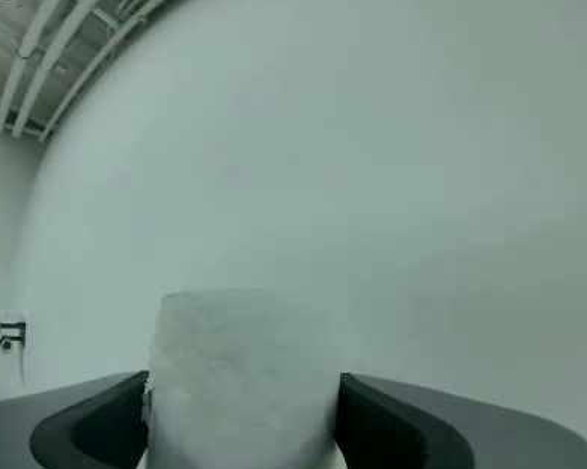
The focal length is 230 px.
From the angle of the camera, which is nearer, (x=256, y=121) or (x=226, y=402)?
(x=226, y=402)

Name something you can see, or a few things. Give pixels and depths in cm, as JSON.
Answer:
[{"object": "new full white roll", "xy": [244, 418], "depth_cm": 5.3}]

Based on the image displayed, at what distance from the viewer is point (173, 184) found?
0.270 metres

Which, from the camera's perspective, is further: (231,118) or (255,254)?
(231,118)

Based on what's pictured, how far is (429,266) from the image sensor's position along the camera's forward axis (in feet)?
0.497

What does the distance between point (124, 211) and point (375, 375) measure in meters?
0.392

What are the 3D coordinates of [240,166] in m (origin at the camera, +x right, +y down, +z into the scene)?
(-0.056, -0.074, 0.237)

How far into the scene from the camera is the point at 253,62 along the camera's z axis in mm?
292

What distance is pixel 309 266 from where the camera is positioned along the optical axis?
180 millimetres

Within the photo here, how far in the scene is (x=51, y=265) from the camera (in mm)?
404

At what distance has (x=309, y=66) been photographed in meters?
0.248

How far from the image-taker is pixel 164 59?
1.490 feet

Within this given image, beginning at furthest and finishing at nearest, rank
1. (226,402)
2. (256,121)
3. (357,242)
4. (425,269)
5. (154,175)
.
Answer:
1. (154,175)
2. (256,121)
3. (357,242)
4. (425,269)
5. (226,402)

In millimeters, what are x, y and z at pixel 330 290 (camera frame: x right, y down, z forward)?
(28, 42, 169)

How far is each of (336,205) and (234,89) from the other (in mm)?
233

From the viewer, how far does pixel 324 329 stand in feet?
0.529

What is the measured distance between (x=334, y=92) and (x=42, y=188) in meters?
1.401

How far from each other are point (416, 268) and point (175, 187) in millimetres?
277
